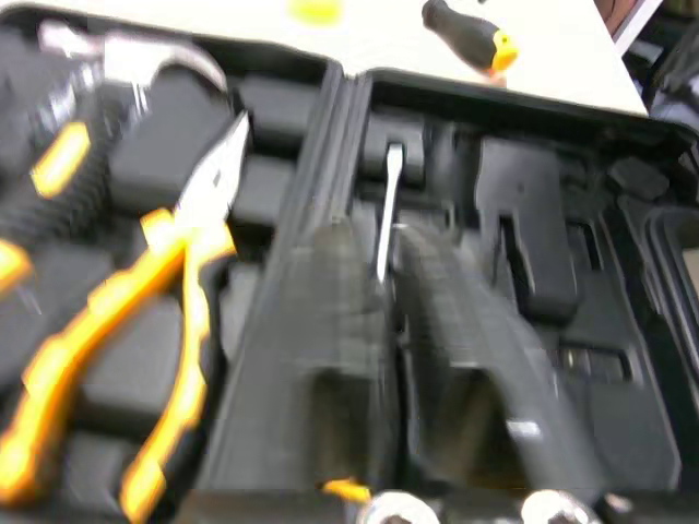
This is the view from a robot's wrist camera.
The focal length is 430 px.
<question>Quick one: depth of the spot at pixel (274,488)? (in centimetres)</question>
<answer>5.2 centimetres</answer>
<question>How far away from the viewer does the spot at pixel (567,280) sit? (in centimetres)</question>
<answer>17.3 centimetres</answer>
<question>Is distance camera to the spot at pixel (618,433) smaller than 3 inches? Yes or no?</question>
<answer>no</answer>
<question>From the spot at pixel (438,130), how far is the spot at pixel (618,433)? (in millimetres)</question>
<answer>162 millimetres</answer>
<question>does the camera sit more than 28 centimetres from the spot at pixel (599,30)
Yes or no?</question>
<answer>yes</answer>
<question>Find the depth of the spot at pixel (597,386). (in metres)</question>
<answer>0.155 metres</answer>
